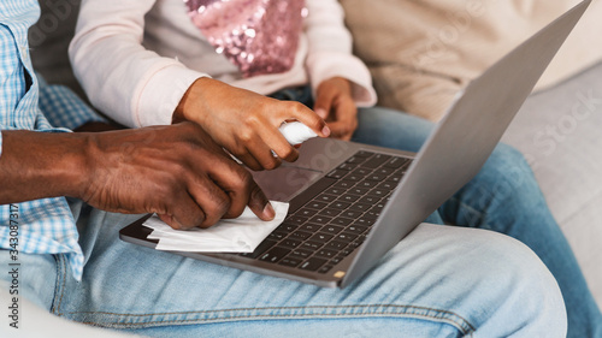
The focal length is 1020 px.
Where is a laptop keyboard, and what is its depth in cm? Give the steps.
Position in the image: (334, 213)
Endpoints: (272, 262), (405, 158)
Size in the image = sqrt((405 - 272)**2 + (262 - 158)**2) = 169 px
True size ~ 18.7 cm
Depth = focal length * true size / size in the image = 1020 * 18.7 / 169 = 112.9 cm
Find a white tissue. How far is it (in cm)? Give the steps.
Position in the image: (218, 233)
Endpoints: (148, 237), (281, 223)
Size in the image = sqrt((281 - 148)**2 + (237 - 223)**2) = 134 px
True size ~ 13.8 cm
Depth = focal length * true size / size in the image = 1020 * 13.8 / 134 = 105.0 cm
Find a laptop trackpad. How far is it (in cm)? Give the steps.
Position in the image: (284, 181)
Endpoints: (259, 184), (322, 173)
Size in the image = sqrt((322 - 259)**2 + (184 - 173)**2) = 64 px
True size ~ 7.7 cm
Depth = focal length * true size / size in the image = 1020 * 7.7 / 64 = 122.7 cm
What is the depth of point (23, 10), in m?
1.223
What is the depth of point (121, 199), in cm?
105.7
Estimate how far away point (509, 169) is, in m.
1.423
